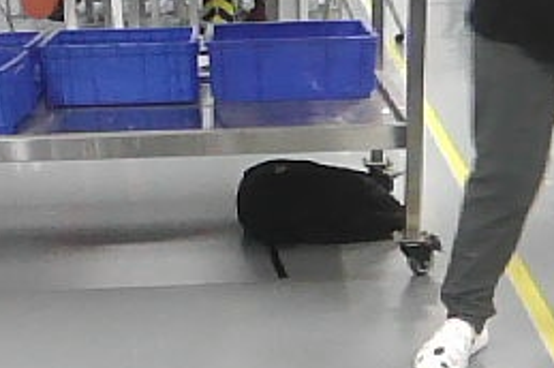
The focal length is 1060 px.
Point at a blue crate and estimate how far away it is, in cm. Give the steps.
Pixel: (298, 60)
Opposite edges: (210, 63), (374, 59)
Size in pixels = √((374 - 210)² + (63 - 59)²) = 164 px
Physical size ≈ 42.5 cm
Depth = focal length · physical size / size in pixels = 1060 · 42.5 / 164 = 274.7 cm
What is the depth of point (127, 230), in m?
2.933
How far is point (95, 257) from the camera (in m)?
2.745
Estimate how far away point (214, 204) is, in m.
3.121
